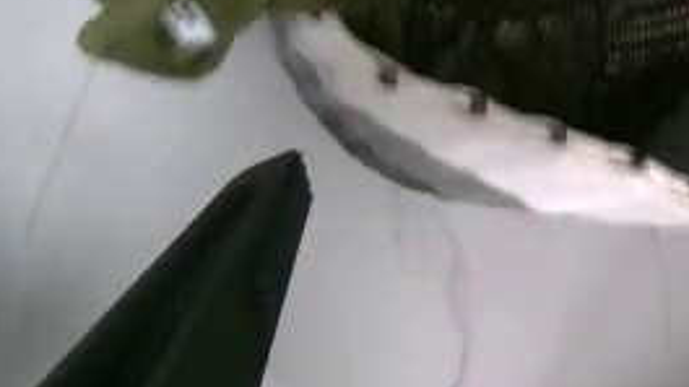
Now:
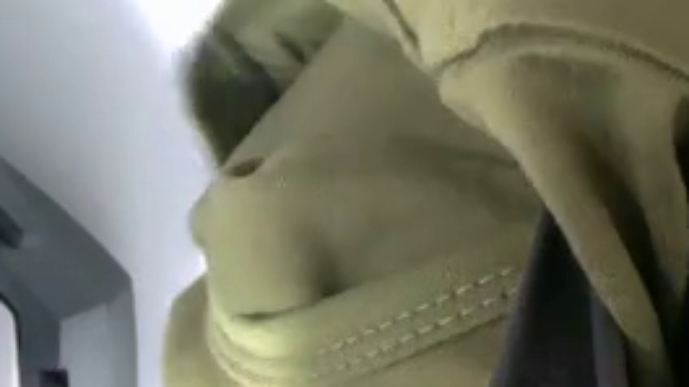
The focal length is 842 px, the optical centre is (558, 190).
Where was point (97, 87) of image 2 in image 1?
out of view
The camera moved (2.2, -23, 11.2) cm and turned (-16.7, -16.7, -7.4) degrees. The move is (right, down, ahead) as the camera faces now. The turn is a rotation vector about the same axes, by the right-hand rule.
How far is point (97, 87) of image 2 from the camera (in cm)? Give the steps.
Match in image 1: out of view, so can't triangulate
Estimated depth ≈ 49.1 cm
